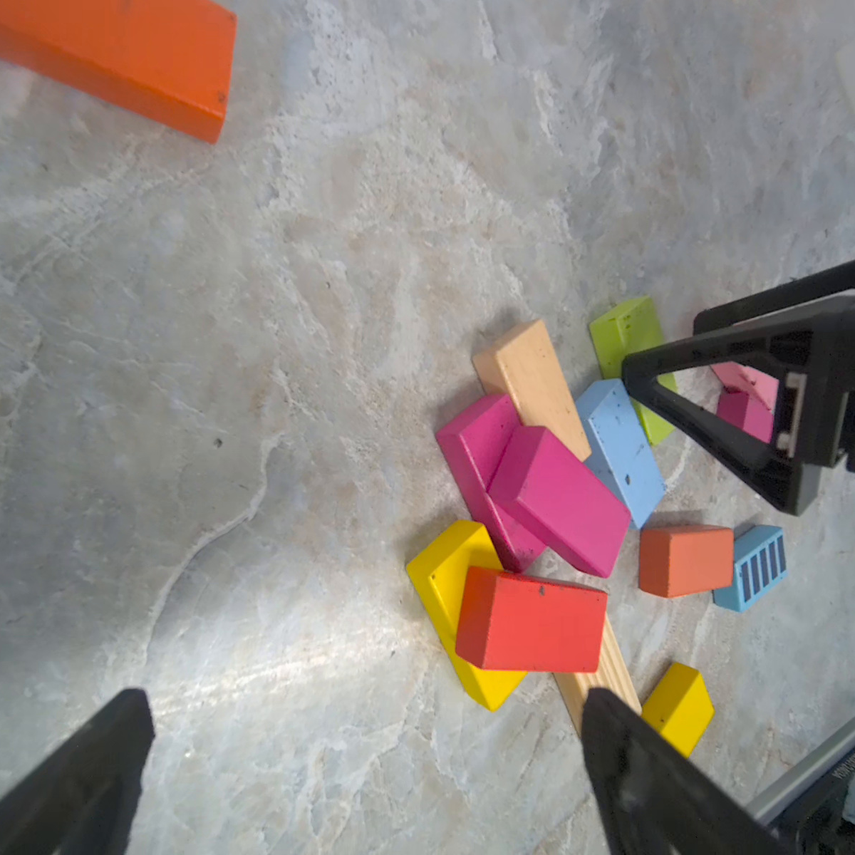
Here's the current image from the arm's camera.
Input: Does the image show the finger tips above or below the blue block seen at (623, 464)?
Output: below
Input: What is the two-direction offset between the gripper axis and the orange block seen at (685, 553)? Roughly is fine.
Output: right: 0.16 m, then down: 0.07 m
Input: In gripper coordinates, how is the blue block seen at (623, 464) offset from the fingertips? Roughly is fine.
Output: right: 0.11 m, then down: 0.02 m, then forward: 0.12 m
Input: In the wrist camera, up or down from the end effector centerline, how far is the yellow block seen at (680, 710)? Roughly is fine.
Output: down: 0.13 m
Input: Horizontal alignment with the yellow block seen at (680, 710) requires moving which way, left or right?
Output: right
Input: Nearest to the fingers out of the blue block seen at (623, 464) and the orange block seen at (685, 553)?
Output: the blue block
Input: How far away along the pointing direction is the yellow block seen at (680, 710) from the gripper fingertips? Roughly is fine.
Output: 0.09 m
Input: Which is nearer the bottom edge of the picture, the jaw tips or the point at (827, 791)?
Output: the point at (827, 791)
